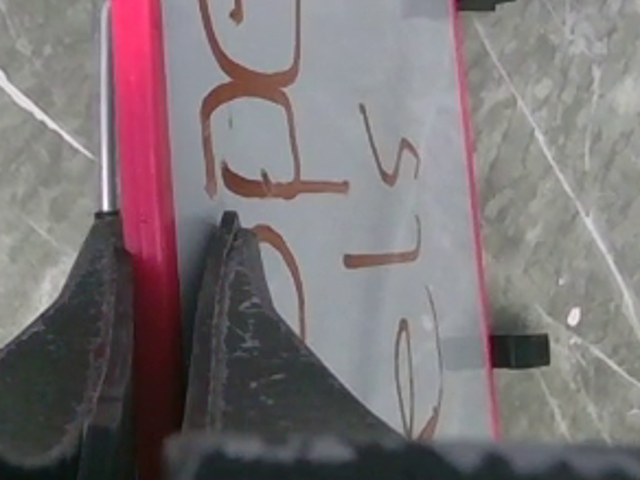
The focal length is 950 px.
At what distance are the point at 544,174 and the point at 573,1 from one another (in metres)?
0.079

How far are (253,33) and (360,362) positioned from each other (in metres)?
0.079

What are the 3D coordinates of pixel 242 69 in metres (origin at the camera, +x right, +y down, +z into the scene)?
(-0.013, -0.028, 0.154)

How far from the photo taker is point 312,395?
0.280 feet

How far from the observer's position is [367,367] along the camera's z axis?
0.691 ft

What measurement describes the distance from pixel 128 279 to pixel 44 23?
0.970 feet

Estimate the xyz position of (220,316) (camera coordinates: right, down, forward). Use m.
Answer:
(-0.011, 0.008, 0.105)

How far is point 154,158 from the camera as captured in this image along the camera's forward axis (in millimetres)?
121

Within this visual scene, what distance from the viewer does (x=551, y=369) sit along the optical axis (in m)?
0.417

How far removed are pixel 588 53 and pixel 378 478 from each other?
0.417 m

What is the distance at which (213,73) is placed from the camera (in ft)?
0.465

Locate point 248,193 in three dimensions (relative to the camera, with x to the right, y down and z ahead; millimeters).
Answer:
(-12, -8, 153)

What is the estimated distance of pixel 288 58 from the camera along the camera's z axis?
175 mm

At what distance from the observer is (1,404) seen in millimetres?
79

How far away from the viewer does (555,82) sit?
422 mm

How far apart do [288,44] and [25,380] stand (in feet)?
0.344

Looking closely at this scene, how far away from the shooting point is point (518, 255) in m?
0.416

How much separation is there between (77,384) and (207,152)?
2.30 inches
